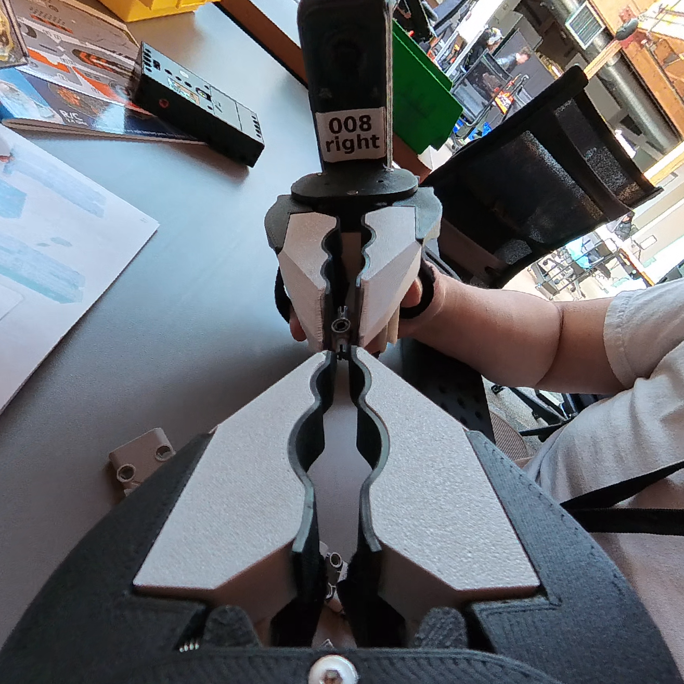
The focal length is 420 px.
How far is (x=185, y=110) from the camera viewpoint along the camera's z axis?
0.367 metres

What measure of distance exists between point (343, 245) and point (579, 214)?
3.431 feet

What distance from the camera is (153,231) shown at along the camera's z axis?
28.0cm

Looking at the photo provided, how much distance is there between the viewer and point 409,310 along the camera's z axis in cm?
25.9

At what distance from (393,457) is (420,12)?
1.081 meters

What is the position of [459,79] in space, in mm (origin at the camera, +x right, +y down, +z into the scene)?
(1375, -2976, 5247)

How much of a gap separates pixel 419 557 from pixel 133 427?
0.547 ft

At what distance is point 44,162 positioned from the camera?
10.18 inches

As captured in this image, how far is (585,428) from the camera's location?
0.353m

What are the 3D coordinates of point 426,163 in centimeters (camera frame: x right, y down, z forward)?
(16.1, -32.7, 83.4)

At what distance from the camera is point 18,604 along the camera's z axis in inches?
5.07

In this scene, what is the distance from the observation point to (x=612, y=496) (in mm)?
282

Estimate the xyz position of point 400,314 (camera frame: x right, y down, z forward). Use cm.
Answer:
(3.8, -1.5, 27.1)

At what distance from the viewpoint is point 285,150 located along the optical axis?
1.643 feet

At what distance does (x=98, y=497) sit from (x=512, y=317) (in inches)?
14.32

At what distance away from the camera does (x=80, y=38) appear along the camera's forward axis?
1.193 feet
